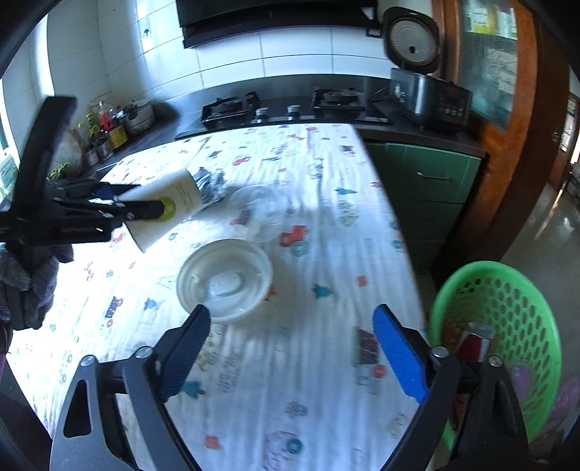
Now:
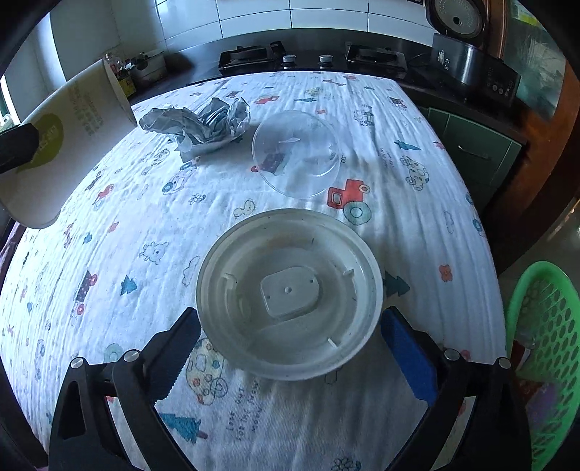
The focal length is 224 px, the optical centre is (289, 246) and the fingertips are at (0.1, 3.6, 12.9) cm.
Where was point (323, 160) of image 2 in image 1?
[278, 213]
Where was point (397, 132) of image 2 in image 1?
[339, 180]
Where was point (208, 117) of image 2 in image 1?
[197, 183]
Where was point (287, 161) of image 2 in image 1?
[253, 216]
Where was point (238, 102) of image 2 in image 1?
[218, 172]
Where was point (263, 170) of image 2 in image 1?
[238, 223]
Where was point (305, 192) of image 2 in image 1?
[265, 237]
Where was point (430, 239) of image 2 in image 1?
[351, 260]
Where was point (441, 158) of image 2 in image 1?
[374, 196]
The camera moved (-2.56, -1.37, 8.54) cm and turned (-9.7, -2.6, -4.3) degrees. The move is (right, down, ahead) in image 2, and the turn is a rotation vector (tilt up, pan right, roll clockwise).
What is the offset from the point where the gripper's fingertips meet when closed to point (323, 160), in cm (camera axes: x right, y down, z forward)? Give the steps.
Same point in image 1: (278, 213)
Lens distortion: small
With the camera's turn undone = (278, 213) rotated by (9.7, 2.6, 4.3) degrees = (292, 173)
Parallax in x = 292 - 323 = -31 px
Pixels from centre = 292 - 289 = 3 px
Depth = (focal length × move right - pixels from centre × move ahead) / parallax = (224 × (-2.56) - 3 × 8.54) / (-31) = (-573.44 - 25.62) / (-31) = -599.06 / (-31) = 19.3 cm
Right of the camera ≈ 3.1 cm
Down from the camera ≈ -7.9 cm
From the fingertips = (right, down, depth) - fingertips = (3.1, -7.9, 19.3) - (0.1, 3.6, 12.9) = (3.0, -11.5, 6.4) cm
Would closing now pinch that exact spot? no
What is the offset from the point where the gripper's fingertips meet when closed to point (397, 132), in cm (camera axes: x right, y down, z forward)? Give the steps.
Same point in image 1: (339, 180)
Lens distortion: too large to triangulate
Depth by eye ≈ 21.5 cm
Right of the camera ≈ 12.6 cm
Down from the camera ≈ -13.3 cm
From the fingertips = (right, down, depth) - fingertips = (12.6, -13.3, 21.5) - (0.1, 3.6, 12.9) = (12.5, -16.9, 8.6) cm
Would closing now pinch that exact spot? no
